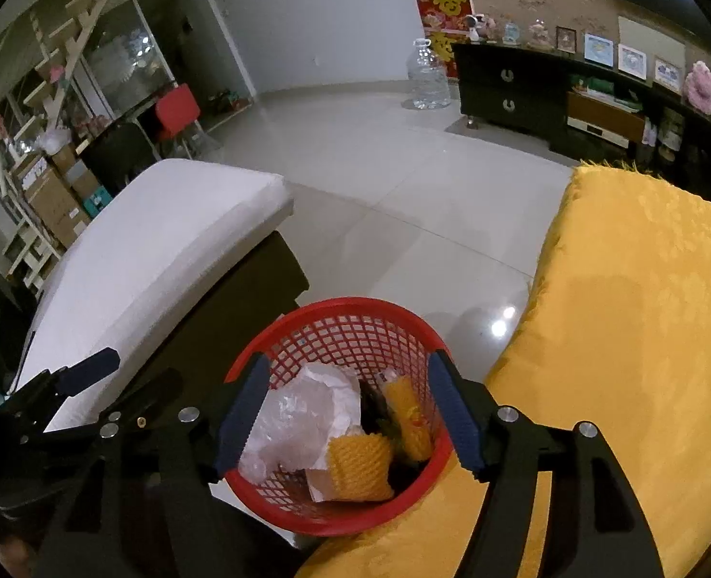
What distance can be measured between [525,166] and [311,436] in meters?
1.167

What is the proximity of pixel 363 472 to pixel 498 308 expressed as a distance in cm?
56.9

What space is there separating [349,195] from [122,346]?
933 mm

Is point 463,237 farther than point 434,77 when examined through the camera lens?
No

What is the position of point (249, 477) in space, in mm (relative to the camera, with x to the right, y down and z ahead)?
(-85, 154, 195)

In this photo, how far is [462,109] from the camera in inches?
44.96

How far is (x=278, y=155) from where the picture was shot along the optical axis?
1567 mm

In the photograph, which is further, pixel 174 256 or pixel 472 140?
pixel 472 140

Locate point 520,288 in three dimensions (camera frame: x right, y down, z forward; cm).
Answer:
(41.6, 0.1, 66.9)

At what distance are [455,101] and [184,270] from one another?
1.742 metres

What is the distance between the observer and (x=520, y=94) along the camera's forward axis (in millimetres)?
885

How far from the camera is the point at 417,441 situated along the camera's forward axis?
233 millimetres

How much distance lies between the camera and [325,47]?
5.934 feet

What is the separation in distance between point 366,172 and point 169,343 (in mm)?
996

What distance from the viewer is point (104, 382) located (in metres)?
0.329

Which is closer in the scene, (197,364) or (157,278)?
(157,278)

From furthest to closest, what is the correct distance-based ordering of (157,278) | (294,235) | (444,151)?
(444,151) → (294,235) → (157,278)

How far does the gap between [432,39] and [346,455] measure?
1957mm

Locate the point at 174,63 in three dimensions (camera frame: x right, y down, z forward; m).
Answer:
(-2.815, -3.511, 2.963)

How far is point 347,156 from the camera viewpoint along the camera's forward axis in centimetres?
130.2

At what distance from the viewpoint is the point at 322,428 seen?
0.774 feet

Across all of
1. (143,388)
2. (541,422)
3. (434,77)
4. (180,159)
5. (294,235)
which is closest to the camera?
(143,388)

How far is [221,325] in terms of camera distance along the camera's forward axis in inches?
20.40
